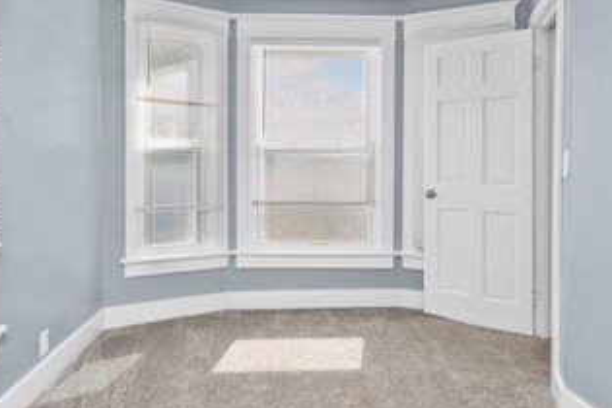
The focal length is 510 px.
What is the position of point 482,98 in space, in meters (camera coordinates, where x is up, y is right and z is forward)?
(0.75, 1.21, 3.48)

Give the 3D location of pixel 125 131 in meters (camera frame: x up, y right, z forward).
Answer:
(0.52, -1.26, 3.42)

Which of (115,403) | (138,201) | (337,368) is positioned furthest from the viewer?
(138,201)

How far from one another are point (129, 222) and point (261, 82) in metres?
1.42

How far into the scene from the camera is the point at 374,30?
3.80m

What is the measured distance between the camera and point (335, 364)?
3004mm

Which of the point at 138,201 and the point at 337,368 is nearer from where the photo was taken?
the point at 337,368

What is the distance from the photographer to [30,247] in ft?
7.98

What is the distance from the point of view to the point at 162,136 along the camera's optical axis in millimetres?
3563

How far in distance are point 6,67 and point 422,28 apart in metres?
2.83

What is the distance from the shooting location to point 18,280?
2.35 metres

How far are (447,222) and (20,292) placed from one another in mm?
2748

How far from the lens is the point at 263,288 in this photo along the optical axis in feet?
13.0

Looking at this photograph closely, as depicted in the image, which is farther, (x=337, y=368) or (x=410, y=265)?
(x=410, y=265)

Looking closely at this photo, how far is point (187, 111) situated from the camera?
3.63 m

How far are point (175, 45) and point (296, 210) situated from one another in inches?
61.0

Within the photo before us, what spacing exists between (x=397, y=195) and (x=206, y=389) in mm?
2055

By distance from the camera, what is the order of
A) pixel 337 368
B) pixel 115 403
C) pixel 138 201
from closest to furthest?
1. pixel 115 403
2. pixel 337 368
3. pixel 138 201

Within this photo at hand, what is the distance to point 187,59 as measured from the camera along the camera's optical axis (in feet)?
11.8

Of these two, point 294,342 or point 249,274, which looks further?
point 249,274

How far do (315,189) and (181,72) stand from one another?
1.35 meters

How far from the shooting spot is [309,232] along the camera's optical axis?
159 inches

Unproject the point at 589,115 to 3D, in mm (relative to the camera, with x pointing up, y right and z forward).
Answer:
(393, 1213, 2205)
